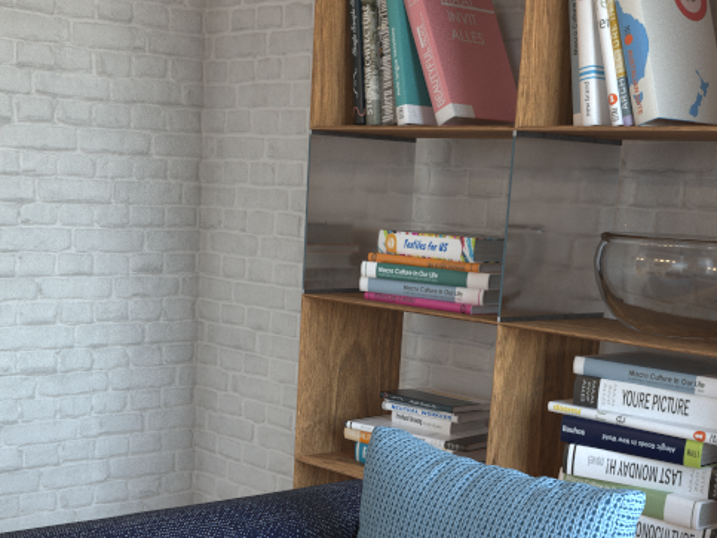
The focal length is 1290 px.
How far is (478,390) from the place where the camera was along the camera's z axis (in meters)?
3.45

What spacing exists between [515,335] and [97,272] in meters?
1.67

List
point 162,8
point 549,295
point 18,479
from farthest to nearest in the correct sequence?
point 162,8 → point 18,479 → point 549,295

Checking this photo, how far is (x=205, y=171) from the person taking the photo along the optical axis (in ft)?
14.2

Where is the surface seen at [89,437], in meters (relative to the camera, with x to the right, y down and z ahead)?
(-0.86, 0.53, 4.10)

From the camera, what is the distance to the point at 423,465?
207 cm

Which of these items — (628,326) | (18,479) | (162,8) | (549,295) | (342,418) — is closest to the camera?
(628,326)

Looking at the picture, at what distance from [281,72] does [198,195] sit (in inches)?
20.8

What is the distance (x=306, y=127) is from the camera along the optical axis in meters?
3.96

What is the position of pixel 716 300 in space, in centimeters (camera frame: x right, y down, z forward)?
(69, 7, 257)

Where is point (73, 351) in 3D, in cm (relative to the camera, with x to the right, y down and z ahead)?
(-89, 25, 404)

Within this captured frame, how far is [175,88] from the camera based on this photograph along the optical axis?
13.9 ft

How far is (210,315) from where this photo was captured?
432cm

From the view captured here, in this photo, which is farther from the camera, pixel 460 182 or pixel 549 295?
pixel 460 182

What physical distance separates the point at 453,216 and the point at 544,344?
2.18 ft

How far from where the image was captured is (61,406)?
4021 millimetres

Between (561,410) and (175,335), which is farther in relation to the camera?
(175,335)

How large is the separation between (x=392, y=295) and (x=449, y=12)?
0.66m

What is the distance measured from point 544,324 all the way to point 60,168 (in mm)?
1762

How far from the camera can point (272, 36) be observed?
4069 mm

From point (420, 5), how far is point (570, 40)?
455 mm

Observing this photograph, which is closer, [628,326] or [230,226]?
[628,326]

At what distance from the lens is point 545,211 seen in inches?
115
